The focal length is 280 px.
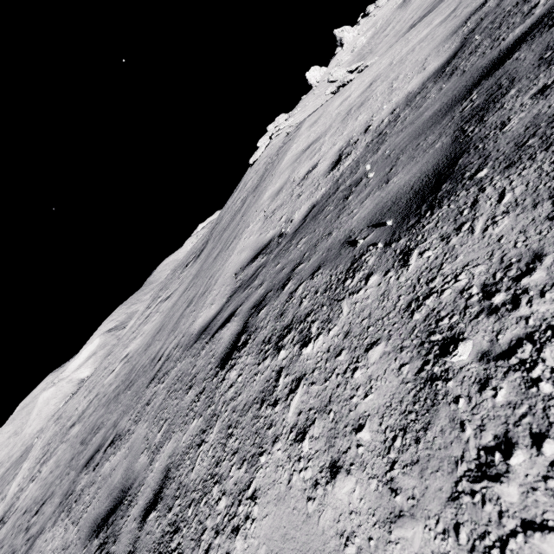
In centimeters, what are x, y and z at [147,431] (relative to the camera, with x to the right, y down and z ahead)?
(-177, 211, 379)

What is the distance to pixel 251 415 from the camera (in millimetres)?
1782

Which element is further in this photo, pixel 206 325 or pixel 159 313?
pixel 159 313

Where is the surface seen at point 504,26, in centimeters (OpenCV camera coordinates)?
(247, -273, 301)

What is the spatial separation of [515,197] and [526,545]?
1093 mm

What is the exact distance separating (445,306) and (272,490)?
1100mm

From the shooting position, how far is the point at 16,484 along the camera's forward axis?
70.5 feet

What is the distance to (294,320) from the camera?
2.05m

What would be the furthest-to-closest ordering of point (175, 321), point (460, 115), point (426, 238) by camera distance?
point (175, 321), point (460, 115), point (426, 238)

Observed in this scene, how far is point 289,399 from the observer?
1.54 meters

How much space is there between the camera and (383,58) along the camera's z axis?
8555mm

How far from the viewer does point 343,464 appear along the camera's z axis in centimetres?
104

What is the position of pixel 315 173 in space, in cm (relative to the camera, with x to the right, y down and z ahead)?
(82, -219, 587)

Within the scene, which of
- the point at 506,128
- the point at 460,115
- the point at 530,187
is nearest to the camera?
the point at 530,187

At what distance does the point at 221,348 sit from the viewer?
10.5 ft

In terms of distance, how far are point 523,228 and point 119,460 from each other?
5.44 metres

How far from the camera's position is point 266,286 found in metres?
3.38

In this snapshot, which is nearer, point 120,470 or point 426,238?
point 426,238

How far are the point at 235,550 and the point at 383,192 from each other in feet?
8.16

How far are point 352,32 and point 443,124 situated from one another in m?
51.4

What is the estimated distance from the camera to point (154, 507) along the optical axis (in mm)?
2180

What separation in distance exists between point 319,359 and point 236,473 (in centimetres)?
79

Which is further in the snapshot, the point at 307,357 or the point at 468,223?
the point at 307,357
